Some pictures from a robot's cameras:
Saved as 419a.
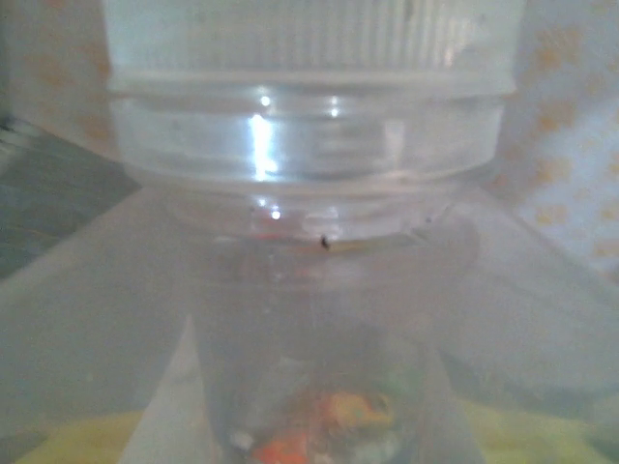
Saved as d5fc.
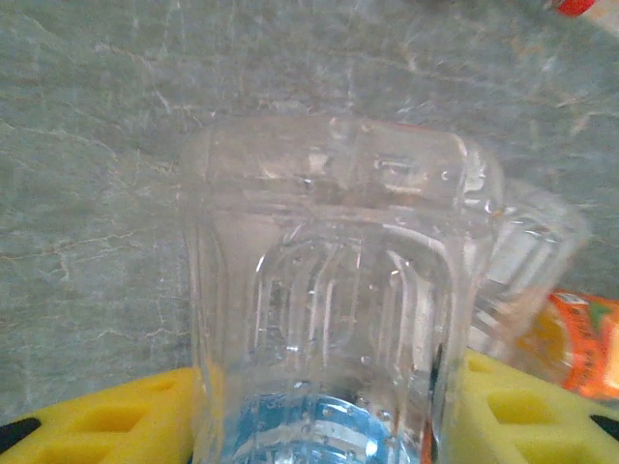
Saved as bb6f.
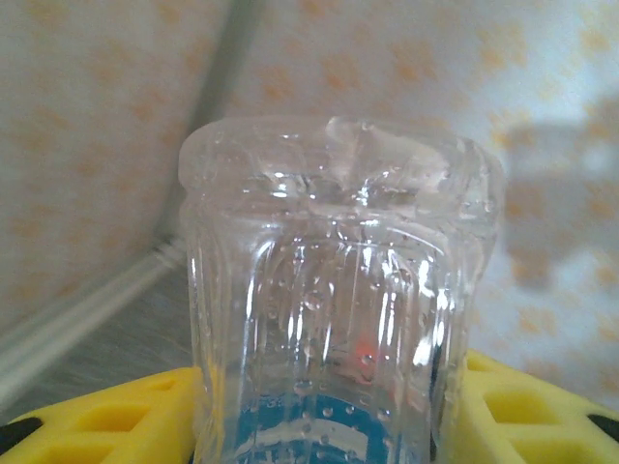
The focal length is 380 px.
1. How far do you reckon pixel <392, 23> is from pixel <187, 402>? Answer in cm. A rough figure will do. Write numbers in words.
Forty-eight centimetres.
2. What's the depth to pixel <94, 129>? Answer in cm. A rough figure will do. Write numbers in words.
Forty-two centimetres.
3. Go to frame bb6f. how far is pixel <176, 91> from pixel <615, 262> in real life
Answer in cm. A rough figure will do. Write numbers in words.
Sixty centimetres.
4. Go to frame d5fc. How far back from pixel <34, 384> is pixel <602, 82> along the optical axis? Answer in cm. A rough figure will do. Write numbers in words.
Nine centimetres.
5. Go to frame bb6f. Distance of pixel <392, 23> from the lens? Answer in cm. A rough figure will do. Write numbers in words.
Forty-five centimetres.
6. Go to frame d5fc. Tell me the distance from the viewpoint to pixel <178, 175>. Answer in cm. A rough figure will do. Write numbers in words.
Twenty-two centimetres.
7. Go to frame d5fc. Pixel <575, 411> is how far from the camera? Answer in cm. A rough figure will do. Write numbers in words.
Six centimetres.
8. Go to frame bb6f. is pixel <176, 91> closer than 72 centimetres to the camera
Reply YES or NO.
YES.
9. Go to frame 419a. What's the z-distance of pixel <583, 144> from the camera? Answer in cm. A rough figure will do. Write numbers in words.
Fifty-three centimetres.
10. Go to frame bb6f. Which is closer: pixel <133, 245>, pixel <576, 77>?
Pixel <576, 77>.
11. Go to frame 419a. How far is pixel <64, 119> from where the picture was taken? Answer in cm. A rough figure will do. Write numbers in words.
Sixty centimetres.
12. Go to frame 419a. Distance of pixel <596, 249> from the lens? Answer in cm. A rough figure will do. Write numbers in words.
Sixty-seven centimetres.
